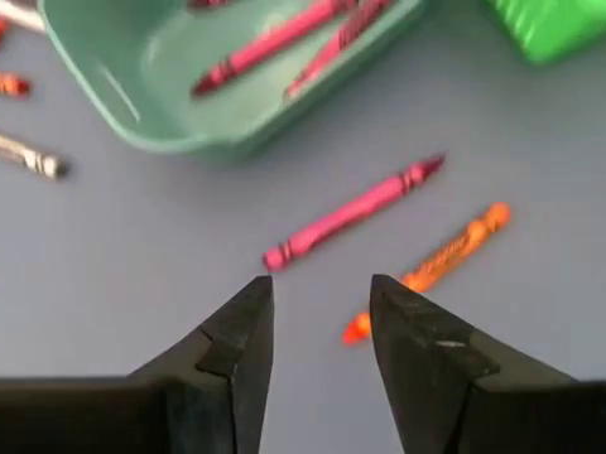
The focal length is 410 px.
How far away from the viewer does the pink crayon at pixel column 351, row 215 sit? [centimeters] No need to be exact. -> 19 cm
From the pink crayon at pixel column 351, row 215, how far is the orange crayon at pixel column 429, row 267? [centimeters] No need to be exact. -> 4 cm
Checking: how far is the orange crayon at pixel column 429, row 267 from my camera right now? [centimeters] No need to be exact. -> 18 cm
